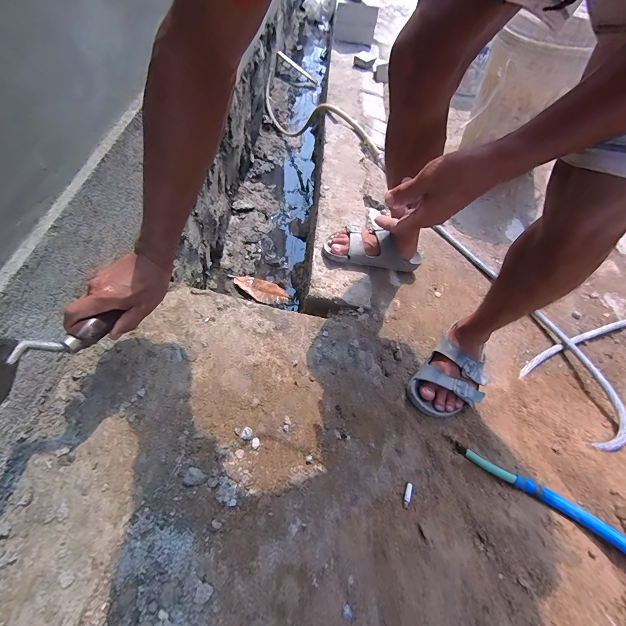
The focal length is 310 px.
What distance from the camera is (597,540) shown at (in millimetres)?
447

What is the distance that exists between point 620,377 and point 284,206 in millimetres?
1220

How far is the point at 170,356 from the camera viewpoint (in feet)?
1.596

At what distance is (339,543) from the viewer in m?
0.403

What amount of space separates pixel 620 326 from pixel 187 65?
1005mm

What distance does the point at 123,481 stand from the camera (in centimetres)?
40.2

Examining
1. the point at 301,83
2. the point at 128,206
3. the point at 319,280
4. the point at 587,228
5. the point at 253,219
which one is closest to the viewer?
the point at 587,228

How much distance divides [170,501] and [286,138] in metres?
1.641

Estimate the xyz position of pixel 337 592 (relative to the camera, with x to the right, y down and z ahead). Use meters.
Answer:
(0.029, 0.326, 0.367)

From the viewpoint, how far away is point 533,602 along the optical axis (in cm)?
37.5

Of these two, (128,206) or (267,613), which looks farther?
(128,206)

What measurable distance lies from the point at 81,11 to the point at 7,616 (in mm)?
718

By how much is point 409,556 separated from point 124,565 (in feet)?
1.114

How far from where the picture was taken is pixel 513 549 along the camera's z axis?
42.5 centimetres

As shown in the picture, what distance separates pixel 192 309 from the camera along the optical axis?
1.772 feet

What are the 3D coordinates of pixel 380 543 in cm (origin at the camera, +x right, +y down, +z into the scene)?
(8.7, 29.7, 40.6)

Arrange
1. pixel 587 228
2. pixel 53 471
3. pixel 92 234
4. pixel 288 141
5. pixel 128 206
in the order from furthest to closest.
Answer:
pixel 288 141, pixel 128 206, pixel 92 234, pixel 53 471, pixel 587 228

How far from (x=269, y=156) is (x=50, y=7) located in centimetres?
122.3

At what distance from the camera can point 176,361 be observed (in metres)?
0.487

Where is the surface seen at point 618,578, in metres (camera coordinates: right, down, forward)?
(0.404, 0.352, 0.416)

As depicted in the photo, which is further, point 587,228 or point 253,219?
point 253,219

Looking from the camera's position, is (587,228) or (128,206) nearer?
(587,228)

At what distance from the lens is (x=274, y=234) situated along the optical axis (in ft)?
4.201
